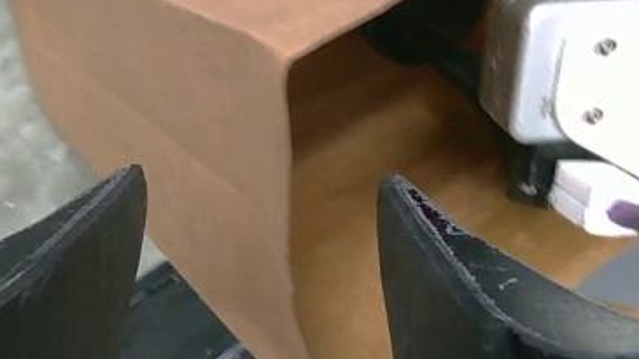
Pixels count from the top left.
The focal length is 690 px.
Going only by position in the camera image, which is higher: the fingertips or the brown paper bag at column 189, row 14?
The brown paper bag at column 189, row 14

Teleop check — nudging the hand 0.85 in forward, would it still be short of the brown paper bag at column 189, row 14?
Yes

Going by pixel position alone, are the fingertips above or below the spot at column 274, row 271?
Above

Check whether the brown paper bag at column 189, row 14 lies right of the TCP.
No

